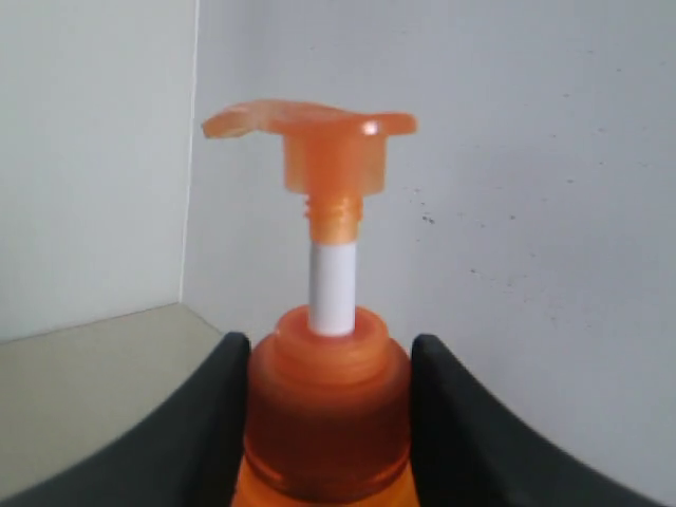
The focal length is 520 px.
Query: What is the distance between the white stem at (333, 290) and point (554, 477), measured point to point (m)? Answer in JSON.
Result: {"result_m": 0.048}
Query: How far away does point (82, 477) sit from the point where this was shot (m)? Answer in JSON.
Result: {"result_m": 0.064}
